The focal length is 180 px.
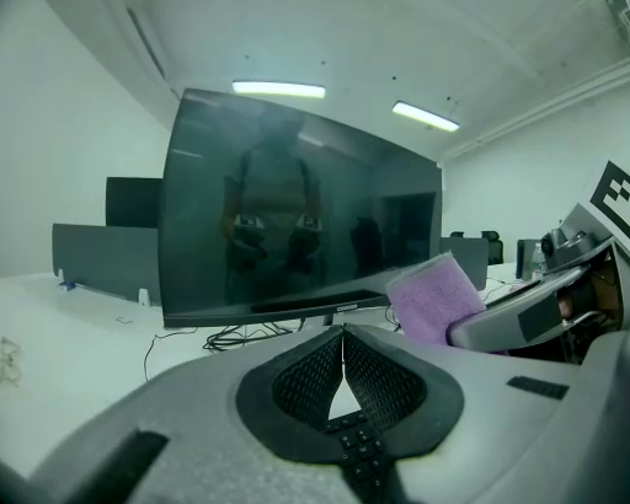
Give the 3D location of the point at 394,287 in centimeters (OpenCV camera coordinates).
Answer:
(6.3, 2.9, 14.1)

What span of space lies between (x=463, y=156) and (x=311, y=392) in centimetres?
428.9

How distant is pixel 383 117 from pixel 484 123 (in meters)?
1.911

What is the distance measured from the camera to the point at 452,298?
116 mm

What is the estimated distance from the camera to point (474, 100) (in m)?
1.757

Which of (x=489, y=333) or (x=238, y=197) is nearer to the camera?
(x=489, y=333)

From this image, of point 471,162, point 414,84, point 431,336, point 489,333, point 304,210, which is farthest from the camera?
point 471,162

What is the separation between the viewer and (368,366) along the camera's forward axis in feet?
0.272

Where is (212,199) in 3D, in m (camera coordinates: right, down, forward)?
(-0.149, -0.072, 0.246)

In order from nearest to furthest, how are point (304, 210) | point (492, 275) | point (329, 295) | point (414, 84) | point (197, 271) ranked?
point (197, 271)
point (304, 210)
point (329, 295)
point (492, 275)
point (414, 84)

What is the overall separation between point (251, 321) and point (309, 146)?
303 millimetres

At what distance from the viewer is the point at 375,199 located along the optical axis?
352 millimetres

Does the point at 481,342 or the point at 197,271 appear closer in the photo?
the point at 481,342

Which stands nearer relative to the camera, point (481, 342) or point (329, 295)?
point (481, 342)

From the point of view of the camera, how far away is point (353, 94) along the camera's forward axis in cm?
232.9

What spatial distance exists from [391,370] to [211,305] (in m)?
0.273

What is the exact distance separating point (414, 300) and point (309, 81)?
3.336 metres

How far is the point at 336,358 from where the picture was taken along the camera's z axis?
100mm

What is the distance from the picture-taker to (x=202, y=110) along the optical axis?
0.216 metres

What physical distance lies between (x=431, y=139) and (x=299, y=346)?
449.3 cm

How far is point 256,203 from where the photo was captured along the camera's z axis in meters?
0.270

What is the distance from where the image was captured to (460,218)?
113.67 inches

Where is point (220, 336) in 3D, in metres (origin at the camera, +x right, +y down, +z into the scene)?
(-0.227, 0.203, 0.414)
